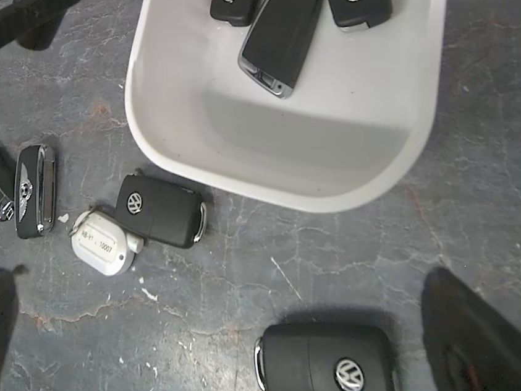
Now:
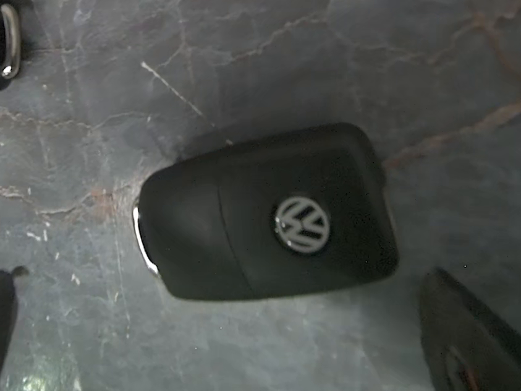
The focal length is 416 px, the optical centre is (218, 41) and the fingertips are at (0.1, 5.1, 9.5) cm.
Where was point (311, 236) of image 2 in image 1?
[353, 384]
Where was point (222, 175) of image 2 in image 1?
[311, 337]
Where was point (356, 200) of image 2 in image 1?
[379, 371]
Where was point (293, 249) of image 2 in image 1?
[343, 389]
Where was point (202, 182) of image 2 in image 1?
[300, 338]
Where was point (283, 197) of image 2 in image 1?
[342, 358]
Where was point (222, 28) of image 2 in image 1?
[319, 253]
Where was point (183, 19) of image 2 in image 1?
[298, 241]
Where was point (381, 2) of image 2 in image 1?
[402, 267]
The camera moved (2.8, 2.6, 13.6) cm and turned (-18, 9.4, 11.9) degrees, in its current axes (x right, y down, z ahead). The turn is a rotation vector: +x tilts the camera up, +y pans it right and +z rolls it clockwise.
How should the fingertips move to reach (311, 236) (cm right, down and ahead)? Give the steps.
Same point in image 1: (353, 384)
Lens distortion: small, but non-square pixels can throw off triangulation
Depth by eye ≈ 9.2 cm
Right of the camera ≈ 2.1 cm
Down from the camera ≈ 4.1 cm
Offset = (right, down, depth) - fingertips = (2.1, 4.1, 9.2) - (0.1, 5.1, 9.5) = (2.0, -1.0, -0.3) cm
Between the fingers? maybe
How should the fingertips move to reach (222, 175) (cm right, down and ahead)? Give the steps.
Same point in image 1: (311, 337)
Lens distortion: small
Without the rotation = (311, 337) rotated by (18, -9.4, -11.9) degrees = (270, 153)
Shift in x = 270 - 222 = 48 px
Pixels from centre = 270 - 218 = 52 px
Depth = (focal length · move right - pixels from centre · move ahead) / shift = (416 · 2.8 - 52 · 13.6) / 48 = (1164.8 - 707.2) / 48 = 457.6 / 48 = 9.5 cm
Right of the camera ≈ 0.1 cm
Down from the camera ≈ 2.8 cm
Offset = (right, down, depth) - fingertips = (0.1, 2.8, 9.5) - (0.1, 5.1, 9.5) = (0.0, -2.3, 0.0) cm
Between the fingers? no
